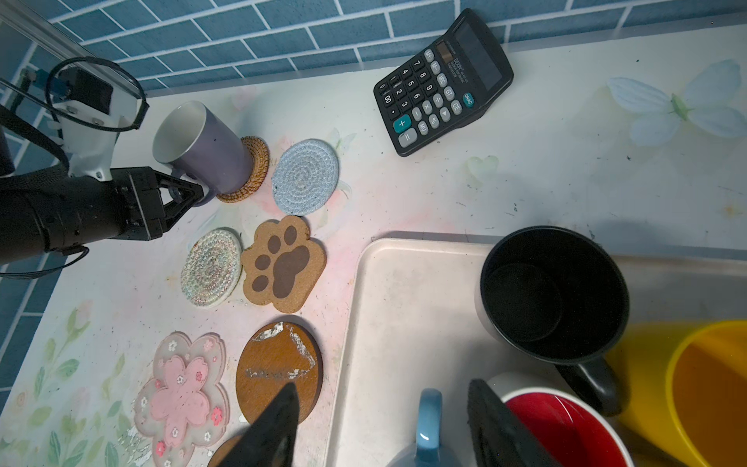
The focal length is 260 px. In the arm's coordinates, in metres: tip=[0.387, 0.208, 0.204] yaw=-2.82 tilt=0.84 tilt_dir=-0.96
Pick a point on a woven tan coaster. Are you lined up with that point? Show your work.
Woven tan coaster: pixel (258, 171)
Going straight down, the gripper lands at: (434, 359)
Gap right in the image: about -0.247 m
Gap up in the image: about 0.248 m
Image right, in the arm's axes = (cos(yaw), sin(yaw)) = (cos(-2.82), sin(-2.82)) = (-0.949, -0.316)
Image up, in the arm's axes = (-sin(yaw), cos(yaw)) = (0.316, -0.949)
Move = gap right * image right + gap up * image up = -0.247 * (-0.949, -0.316) + 0.248 * (0.316, -0.949) = (0.313, -0.157) m
Target = tip + move = (0.387, 0.208) + (0.313, -0.157) = (0.700, 0.051) m
Distance to move = sqrt(0.313^2 + (-0.157)^2) = 0.350 m
Lined up (within 0.02 m)? 0.350 >= 0.02, so no
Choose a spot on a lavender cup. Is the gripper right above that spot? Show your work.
Lavender cup: pixel (202, 150)
Going straight down, the gripper lands at: (434, 359)
Gap right in the image: about -0.249 m
Gap up in the image: about 0.221 m
Image right, in the arm's axes = (cos(yaw), sin(yaw)) = (cos(-2.82), sin(-2.82)) = (-0.949, -0.316)
Image up, in the arm's axes = (-sin(yaw), cos(yaw)) = (0.316, -0.949)
Move = gap right * image right + gap up * image up = -0.249 * (-0.949, -0.316) + 0.221 * (0.316, -0.949) = (0.306, -0.131) m
Target = tip + move = (0.387, 0.208) + (0.306, -0.131) = (0.693, 0.077) m
Distance to move = sqrt(0.306^2 + (-0.131)^2) = 0.333 m
Lined up (within 0.02 m)? 0.333 >= 0.02, so no
